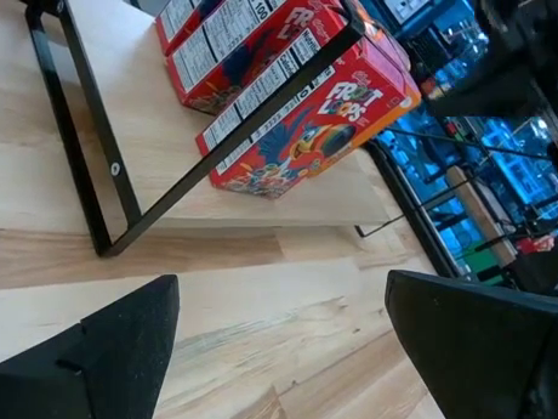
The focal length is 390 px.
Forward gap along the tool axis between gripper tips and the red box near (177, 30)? Around 0.204m
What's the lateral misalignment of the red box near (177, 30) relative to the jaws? Left by 0.057m
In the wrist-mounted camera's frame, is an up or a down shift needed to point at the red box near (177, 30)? Up
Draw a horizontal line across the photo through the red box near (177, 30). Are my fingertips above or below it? Below
